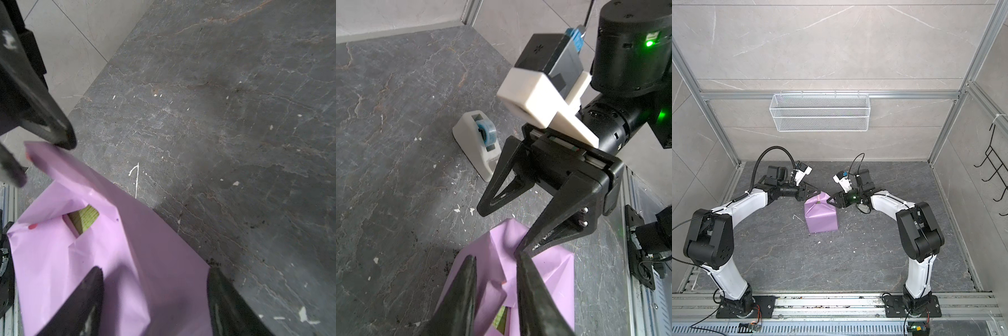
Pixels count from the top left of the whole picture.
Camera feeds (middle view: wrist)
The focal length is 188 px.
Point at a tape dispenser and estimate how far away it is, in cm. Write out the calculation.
Position in the image: (479, 145)
Edge pixels: (465, 155), (497, 133)
Size in pixels = √((497 − 465)² + (155 − 133)²) = 39 px
Real size ≈ 6.9 cm
Depth = focal length × real size ÷ size in pixels = 188 × 6.9 ÷ 39 = 33.3 cm
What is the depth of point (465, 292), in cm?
6.8
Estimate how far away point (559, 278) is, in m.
0.156
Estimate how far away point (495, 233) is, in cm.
14.8
